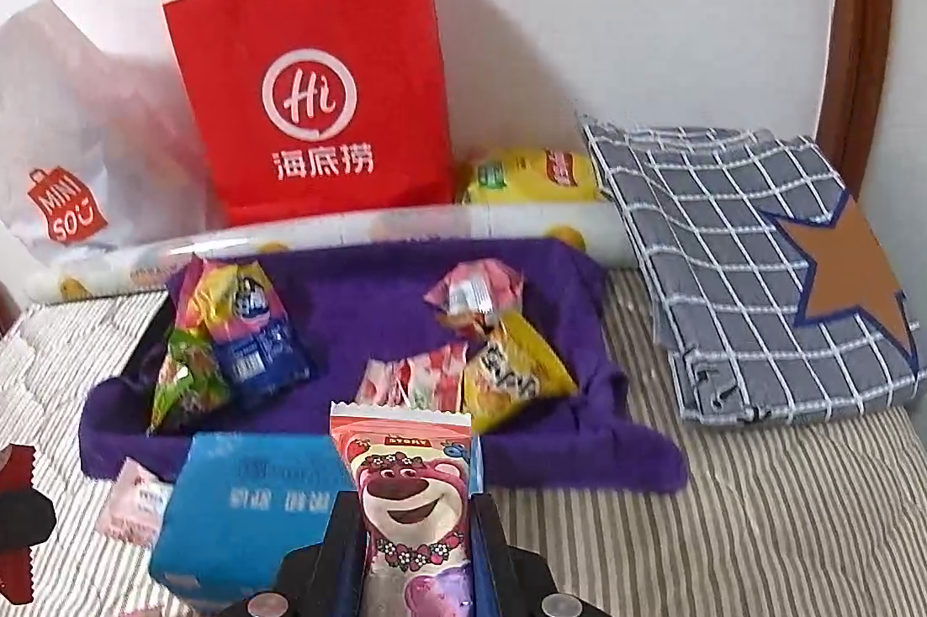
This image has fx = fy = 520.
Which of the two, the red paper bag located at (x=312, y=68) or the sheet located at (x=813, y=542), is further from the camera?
The red paper bag is more distant.
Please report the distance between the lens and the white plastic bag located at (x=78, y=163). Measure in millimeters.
Close to 389 mm.
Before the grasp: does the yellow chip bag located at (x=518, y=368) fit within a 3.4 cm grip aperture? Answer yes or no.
No.
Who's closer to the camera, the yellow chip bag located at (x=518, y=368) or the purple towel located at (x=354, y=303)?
The yellow chip bag, I think.
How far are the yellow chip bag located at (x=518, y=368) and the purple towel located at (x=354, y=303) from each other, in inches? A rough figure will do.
About 7 in apart.
